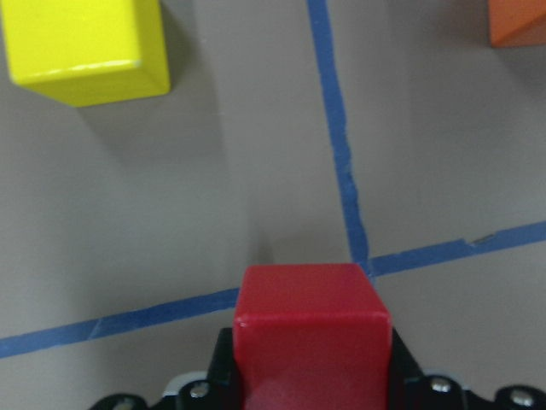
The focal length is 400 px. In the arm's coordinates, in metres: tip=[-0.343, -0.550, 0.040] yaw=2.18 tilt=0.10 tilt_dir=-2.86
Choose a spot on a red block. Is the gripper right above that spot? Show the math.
Red block: at (313, 330)
Spot straight below the gripper: (306, 348)
Offset right in the image ≈ -0.001 m
Offset up in the image ≈ 0.018 m
Image right, in the arm's axes = (cos(yaw), sin(yaw)) = (cos(2.18), sin(2.18)) = (-0.572, 0.820)
Image up, in the arm's axes = (-sin(yaw), cos(yaw)) = (-0.820, -0.572)
Move = offset right · image right + offset up · image up = -0.001 · (-0.572, 0.820) + 0.018 · (-0.820, -0.572) = (-0.014, -0.011) m
New position = tip + move = (-0.343, -0.550) + (-0.014, -0.011) = (-0.357, -0.561) m
Length of the move = √((-0.014)² + (-0.011)²) = 0.018 m
Lined up (within 0.02 m)? 0.018 < 0.02, so yes
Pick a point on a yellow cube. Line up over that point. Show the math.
Yellow cube: at (82, 53)
Spot straight below the gripper: (306, 348)
Offset right in the image ≈ -0.081 m
Offset up in the image ≈ 0.116 m
Image right, in the arm's axes = (cos(yaw), sin(yaw)) = (cos(2.18), sin(2.18)) = (-0.572, 0.820)
Image up, in the arm's axes = (-sin(yaw), cos(yaw)) = (-0.820, -0.572)
Move = offset right · image right + offset up · image up = -0.081 · (-0.572, 0.820) + 0.116 · (-0.820, -0.572) = (-0.049, -0.133) m
New position = tip + move = (-0.343, -0.550) + (-0.049, -0.133) = (-0.392, -0.683) m
Length of the move = √((-0.049)² + (-0.133)²) = 0.142 m
Lined up to begin with (within 0.02 m)? 0.142 ≥ 0.02, so no
